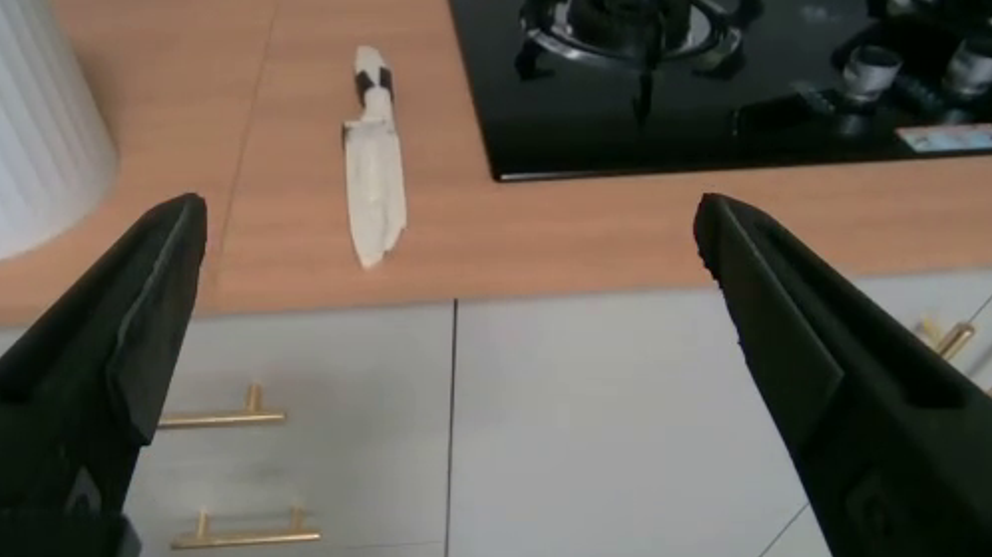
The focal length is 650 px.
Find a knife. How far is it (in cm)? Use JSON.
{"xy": [373, 146], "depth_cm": 47.1}
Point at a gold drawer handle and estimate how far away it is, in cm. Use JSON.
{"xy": [297, 534], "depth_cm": 63.8}
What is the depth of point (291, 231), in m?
0.426
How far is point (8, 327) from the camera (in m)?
0.382
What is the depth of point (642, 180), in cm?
45.6
